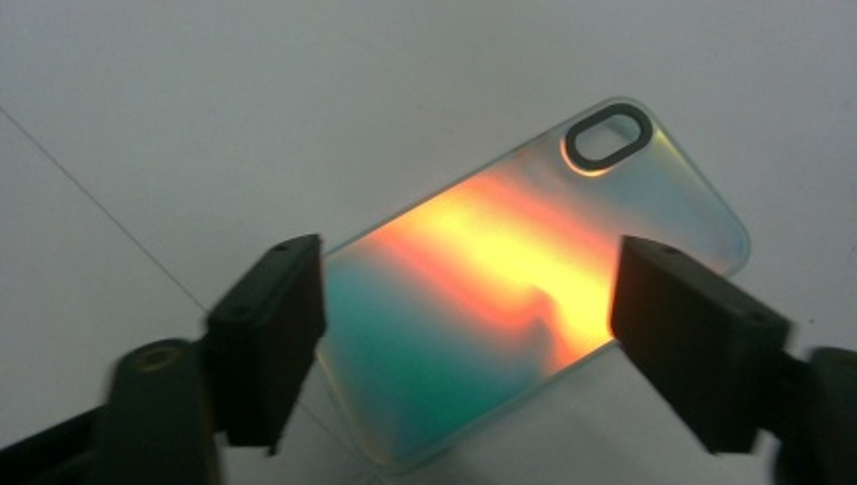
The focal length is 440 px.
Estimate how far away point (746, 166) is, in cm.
16.1
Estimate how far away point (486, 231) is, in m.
0.16
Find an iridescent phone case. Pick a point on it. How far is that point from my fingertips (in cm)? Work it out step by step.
Where the fingertips would meet: at (462, 267), depth ≈ 11.2 cm
Iridescent phone case: at (467, 287), depth ≈ 15.7 cm
Forward = object depth - fingertip depth = 15.7 - 11.2 = 4.5 cm
Right of the fingertips ≈ 0.5 cm
Down from the fingertips ≈ 1.0 cm
Total distance = sqrt(forward^2 + right^2 + down^2) = sqrt(4.5^2 + 0.5^2 + 1.0^2) = 4.6 cm
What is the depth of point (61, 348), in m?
0.16
